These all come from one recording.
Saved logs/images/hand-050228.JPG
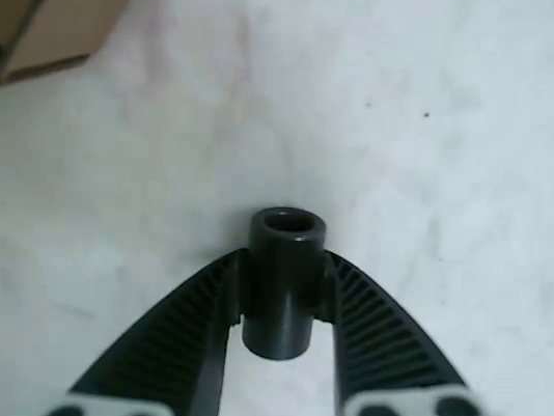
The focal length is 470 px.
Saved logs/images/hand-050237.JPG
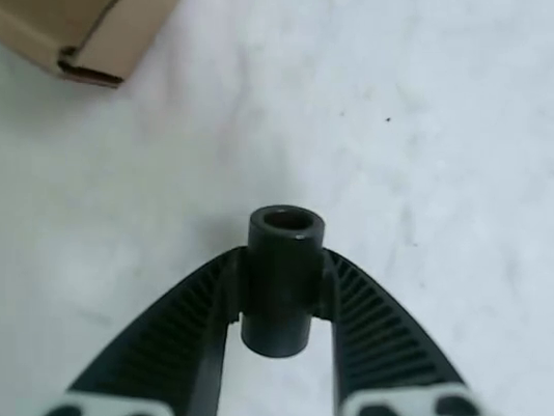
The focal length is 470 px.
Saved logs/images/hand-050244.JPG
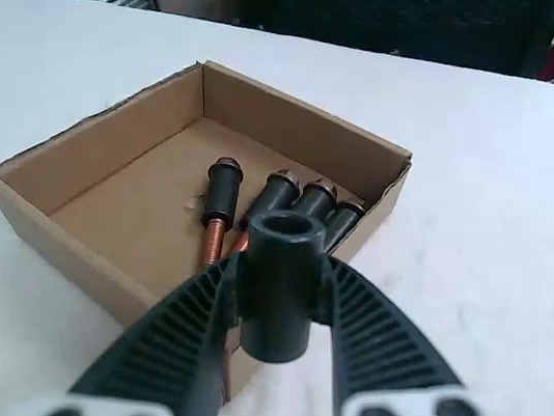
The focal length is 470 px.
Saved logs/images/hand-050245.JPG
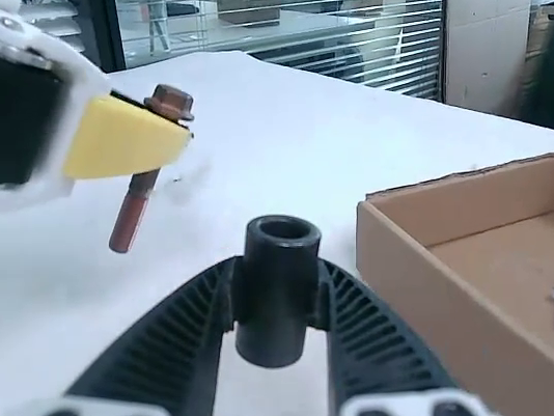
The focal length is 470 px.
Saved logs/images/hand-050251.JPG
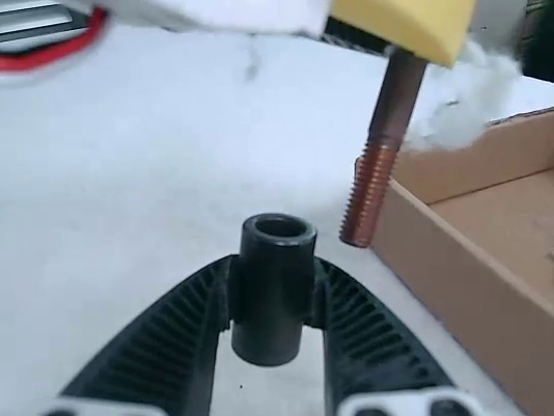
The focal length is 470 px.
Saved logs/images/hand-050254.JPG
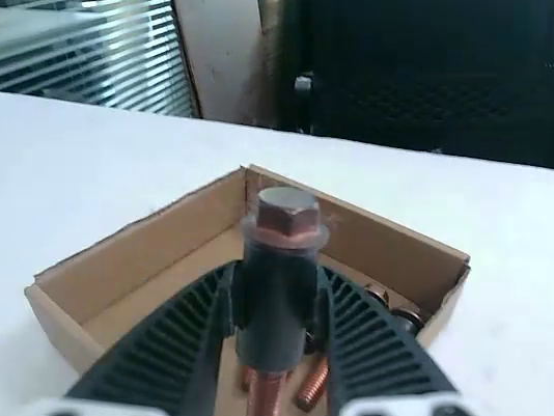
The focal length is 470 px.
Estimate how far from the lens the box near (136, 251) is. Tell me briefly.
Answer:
26.1cm from the camera.
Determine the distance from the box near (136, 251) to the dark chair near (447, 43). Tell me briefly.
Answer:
Around 54.8cm, point to point.
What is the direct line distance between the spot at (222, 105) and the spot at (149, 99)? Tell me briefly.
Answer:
Estimated: 22.2cm.
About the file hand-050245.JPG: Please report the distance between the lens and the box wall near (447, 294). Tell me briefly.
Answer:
Approximately 17.8cm.
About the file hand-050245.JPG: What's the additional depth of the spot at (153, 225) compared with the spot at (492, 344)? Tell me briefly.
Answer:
Just about 11.7cm.
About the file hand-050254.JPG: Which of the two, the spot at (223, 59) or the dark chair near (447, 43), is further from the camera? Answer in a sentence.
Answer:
That would be the spot at (223, 59).
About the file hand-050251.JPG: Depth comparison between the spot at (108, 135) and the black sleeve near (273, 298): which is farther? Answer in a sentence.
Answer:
It would be the spot at (108, 135).
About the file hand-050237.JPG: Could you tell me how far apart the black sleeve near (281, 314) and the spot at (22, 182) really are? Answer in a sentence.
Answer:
The distance is about 8.9cm.
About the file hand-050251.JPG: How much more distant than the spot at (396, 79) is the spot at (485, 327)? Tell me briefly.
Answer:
By about 5.6cm.
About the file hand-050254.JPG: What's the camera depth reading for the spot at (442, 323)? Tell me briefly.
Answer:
Looks like 24.1cm.
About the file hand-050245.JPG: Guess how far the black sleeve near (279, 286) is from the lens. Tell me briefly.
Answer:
Approximately 11.5cm.
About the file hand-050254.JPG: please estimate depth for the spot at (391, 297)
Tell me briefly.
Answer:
Somewhere near 26.6cm.
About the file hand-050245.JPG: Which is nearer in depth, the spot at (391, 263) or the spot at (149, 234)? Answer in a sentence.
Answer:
It's the spot at (391, 263).
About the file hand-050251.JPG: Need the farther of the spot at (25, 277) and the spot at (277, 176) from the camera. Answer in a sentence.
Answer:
My answer is the spot at (277, 176).
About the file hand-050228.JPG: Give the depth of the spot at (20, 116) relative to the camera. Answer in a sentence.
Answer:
The depth is 11.9cm.
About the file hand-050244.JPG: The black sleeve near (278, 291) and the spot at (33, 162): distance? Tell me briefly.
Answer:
Just about 17.7cm.
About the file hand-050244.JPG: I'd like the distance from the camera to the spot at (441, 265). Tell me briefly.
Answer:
About 24.9cm from the camera.
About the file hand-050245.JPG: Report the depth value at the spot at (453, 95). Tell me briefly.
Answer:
Looks like 122.3cm.
